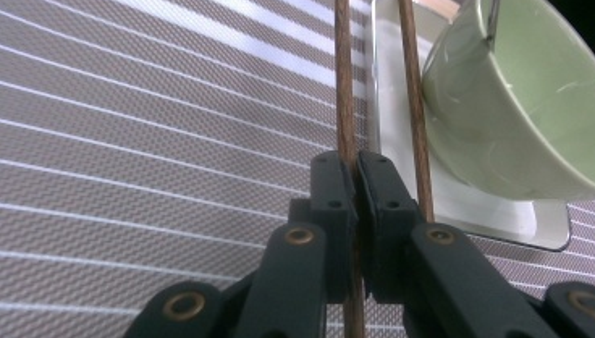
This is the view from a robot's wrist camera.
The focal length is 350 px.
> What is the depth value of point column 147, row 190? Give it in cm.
12.5 cm
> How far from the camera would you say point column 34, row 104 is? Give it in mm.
119 mm
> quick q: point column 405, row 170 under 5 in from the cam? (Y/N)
N
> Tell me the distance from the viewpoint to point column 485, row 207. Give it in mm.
200 mm
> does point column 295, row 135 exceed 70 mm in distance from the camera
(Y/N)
Y
